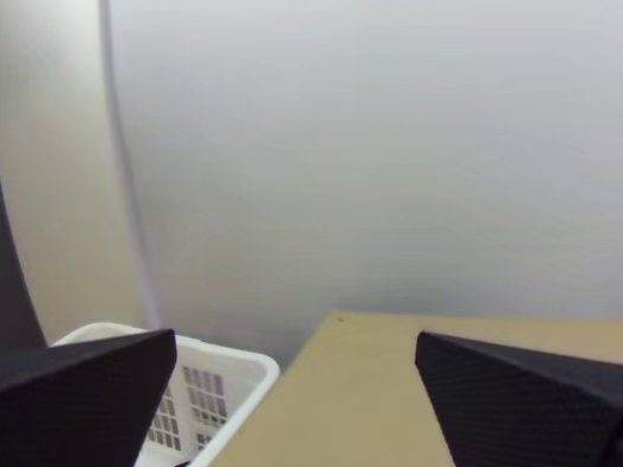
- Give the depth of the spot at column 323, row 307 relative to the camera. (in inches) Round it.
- about 28 in
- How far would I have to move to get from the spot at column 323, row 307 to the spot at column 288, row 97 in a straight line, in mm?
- about 365 mm
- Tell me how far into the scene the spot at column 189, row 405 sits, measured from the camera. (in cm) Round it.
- about 61 cm
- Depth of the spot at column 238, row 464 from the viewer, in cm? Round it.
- about 35 cm
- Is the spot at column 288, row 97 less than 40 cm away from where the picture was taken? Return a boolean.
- false
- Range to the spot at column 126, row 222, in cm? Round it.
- about 79 cm
